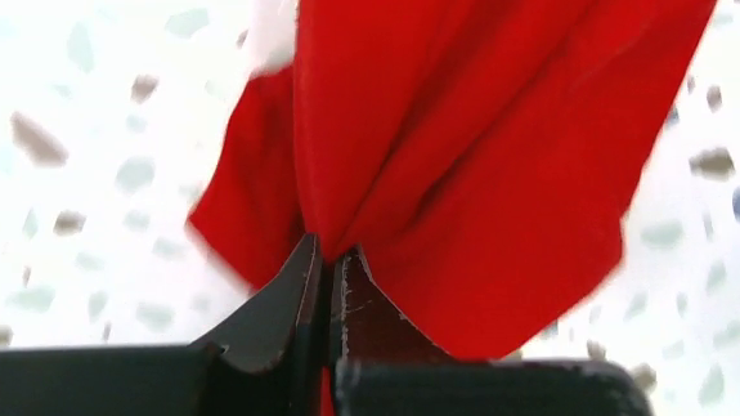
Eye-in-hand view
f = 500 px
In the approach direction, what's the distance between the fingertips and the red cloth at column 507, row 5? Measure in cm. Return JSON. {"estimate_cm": 8.0}
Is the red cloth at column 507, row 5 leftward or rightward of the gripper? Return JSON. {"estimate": "right"}
